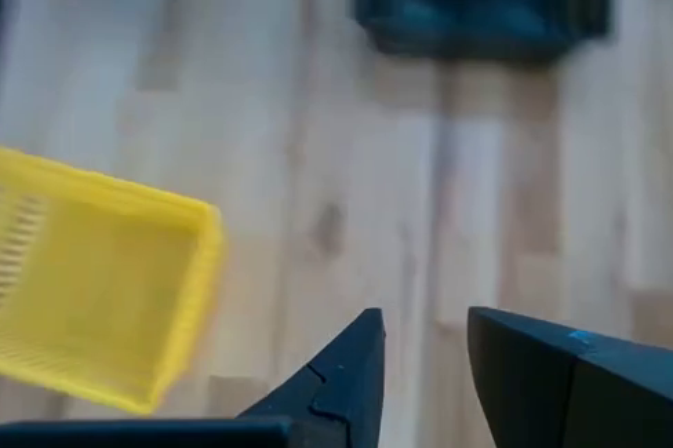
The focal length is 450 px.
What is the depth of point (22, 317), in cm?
28.6
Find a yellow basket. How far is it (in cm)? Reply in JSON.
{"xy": [79, 252], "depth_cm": 29.3}
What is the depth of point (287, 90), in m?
0.310
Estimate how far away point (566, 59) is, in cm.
30.8
